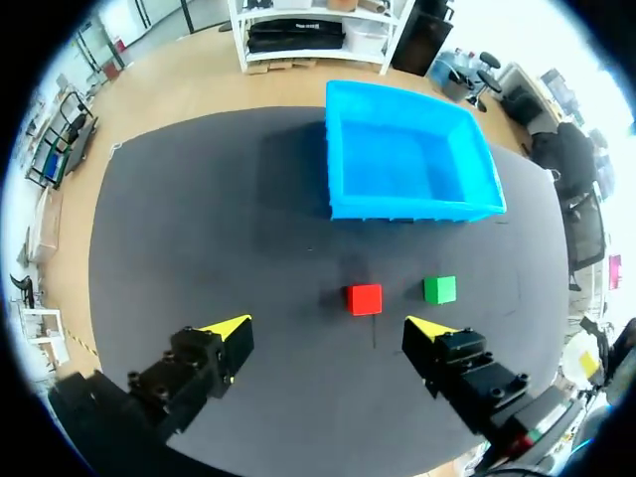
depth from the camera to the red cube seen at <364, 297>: 200 millimeters
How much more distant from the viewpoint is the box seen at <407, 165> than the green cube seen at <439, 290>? 53 millimeters
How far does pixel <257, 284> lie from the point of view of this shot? 220 millimeters
